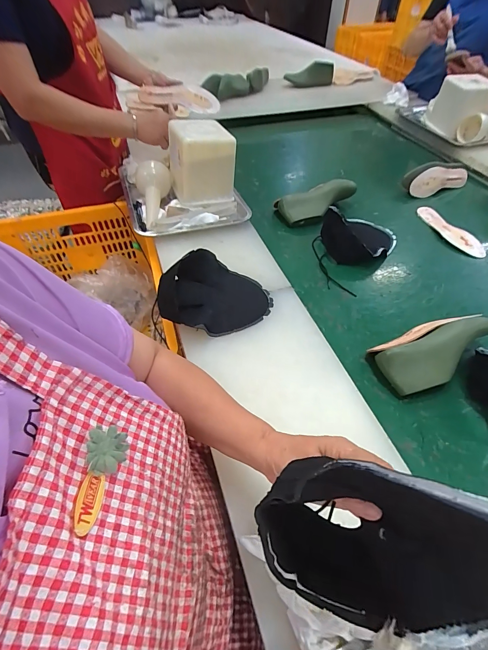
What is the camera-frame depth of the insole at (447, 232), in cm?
86.9
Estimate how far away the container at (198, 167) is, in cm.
84.2
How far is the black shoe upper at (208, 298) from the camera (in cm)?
61.4
